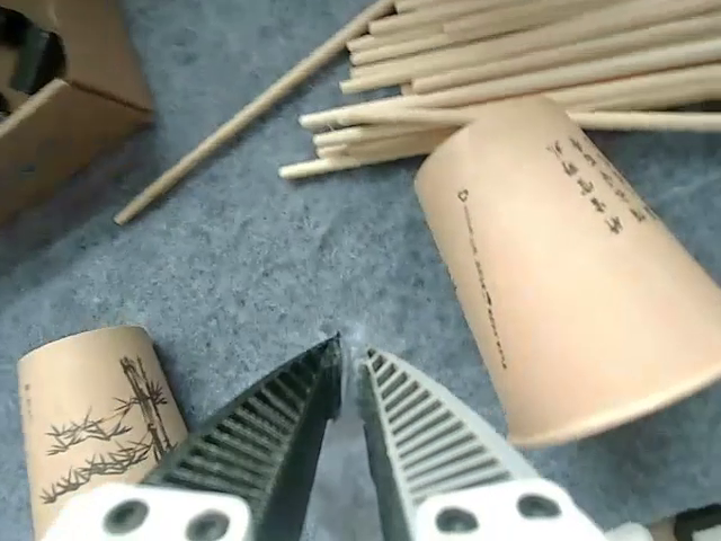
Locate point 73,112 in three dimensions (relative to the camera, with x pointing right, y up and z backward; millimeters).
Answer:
(-125, 69, -223)

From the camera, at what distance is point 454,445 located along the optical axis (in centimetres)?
9.2

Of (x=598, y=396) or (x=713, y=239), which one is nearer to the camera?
(x=598, y=396)

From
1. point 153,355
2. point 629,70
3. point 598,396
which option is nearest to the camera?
point 598,396

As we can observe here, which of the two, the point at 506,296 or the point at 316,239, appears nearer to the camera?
the point at 506,296

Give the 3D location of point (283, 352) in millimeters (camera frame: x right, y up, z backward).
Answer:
(-34, -37, -229)

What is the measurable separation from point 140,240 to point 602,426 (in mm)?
223

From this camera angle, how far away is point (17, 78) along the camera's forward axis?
0.867 feet

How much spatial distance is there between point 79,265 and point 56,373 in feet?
0.287

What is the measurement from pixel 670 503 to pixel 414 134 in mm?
159

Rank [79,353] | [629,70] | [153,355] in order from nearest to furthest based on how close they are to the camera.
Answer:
[629,70]
[79,353]
[153,355]

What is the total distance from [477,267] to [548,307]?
0.023 m

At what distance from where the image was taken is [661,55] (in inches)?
6.40

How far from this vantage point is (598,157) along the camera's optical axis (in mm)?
141

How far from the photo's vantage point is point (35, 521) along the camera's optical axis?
0.192m

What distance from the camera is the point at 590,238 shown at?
0.420 ft

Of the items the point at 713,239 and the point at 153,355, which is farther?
the point at 153,355

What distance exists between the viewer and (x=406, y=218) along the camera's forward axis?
20.6 cm

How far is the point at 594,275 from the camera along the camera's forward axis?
126mm

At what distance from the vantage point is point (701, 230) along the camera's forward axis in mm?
169

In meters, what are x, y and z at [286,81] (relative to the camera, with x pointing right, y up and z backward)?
(-0.032, 0.081, -0.221)

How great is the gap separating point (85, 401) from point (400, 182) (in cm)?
15.2

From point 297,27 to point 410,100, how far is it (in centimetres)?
7.0
